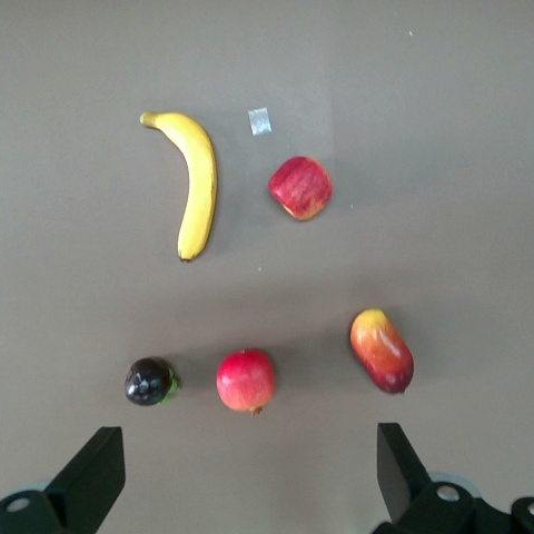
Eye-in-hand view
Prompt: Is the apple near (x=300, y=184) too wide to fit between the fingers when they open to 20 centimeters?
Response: Nope

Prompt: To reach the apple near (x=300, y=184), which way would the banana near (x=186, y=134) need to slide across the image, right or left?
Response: right

